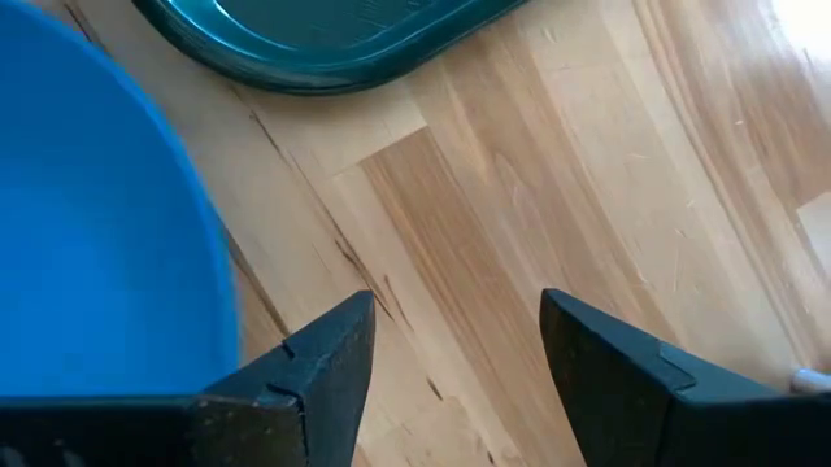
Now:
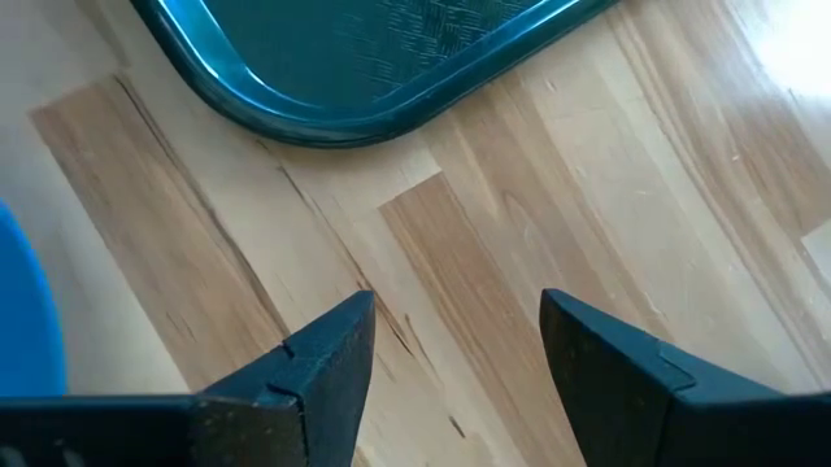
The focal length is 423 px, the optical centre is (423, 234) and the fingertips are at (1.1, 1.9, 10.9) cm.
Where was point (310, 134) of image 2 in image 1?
[284, 79]
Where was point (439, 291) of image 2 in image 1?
[420, 252]
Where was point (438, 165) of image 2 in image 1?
[424, 118]
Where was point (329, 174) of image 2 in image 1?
[306, 125]
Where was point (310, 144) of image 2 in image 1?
[285, 91]
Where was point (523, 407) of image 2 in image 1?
[503, 371]
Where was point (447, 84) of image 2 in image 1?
[437, 28]
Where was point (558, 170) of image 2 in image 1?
[552, 128]
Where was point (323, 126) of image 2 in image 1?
[299, 70]
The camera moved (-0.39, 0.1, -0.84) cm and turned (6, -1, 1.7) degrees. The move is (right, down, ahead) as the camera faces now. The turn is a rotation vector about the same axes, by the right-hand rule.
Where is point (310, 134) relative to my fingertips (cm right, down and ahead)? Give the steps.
In image 1: (284, 79)
Lens distortion: small
Without the rotation = (284, 79) rotated by (-6, 1, -1.7) degrees = (293, 132)
Parallax in x = 293 - 310 = -17 px
Pixels from centre = 293 - 423 = -130 px
Depth = (focal length * move right - pixels from centre * move ahead) / parallax = (423 * (-0.39) - (-130) * (-0.84)) / (-17) = (-164.97 - 109.2) / (-17) = -274.17 / (-17) = 16.1 cm
Right of the camera = (x - centre x) * depth / focal length = (310 - 423) * 16.1 / 423 = -4.3 cm
Down from the camera = (y - centre y) * depth / focal length = (134 - 234) * 16.1 / 423 = -3.8 cm
From the fingertips = (right, down, depth) - fingertips = (-4.3, -3.8, 16.1) - (1.1, 1.9, 10.9) = (-5.4, -5.7, 5.2) cm
Is that point where the fingertips would close? no
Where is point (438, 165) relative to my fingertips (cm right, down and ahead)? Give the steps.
In image 1: (424, 118)
Lens distortion: small
Without the rotation = (424, 118) rotated by (-6, 1, -1.7) degrees = (429, 164)
Parallax in x = 429 - 438 = -9 px, too small to triangulate
Depth by eye ≈ 17.9 cm
Right of the camera = (x - centre x) * depth / focal length = (438 - 423) * 17.9 / 423 = 0.6 cm
Down from the camera = (y - centre y) * depth / focal length = (165 - 234) * 17.9 / 423 = -2.9 cm
From the fingertips = (right, down, depth) - fingertips = (0.6, -2.9, 17.9) - (1.1, 1.9, 10.9) = (-0.5, -4.8, 7.0) cm
Is that point where the fingertips would close? no
